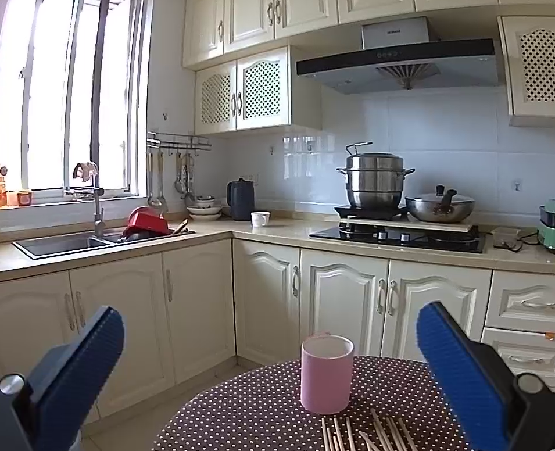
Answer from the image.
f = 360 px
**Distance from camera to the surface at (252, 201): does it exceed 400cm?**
no

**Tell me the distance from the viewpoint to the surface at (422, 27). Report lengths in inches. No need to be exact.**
51in

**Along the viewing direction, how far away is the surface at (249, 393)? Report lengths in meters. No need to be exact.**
0.54m

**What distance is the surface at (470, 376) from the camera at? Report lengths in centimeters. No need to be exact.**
8cm

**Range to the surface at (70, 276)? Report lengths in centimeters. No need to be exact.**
108cm

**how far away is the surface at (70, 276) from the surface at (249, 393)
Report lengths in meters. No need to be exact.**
0.86m

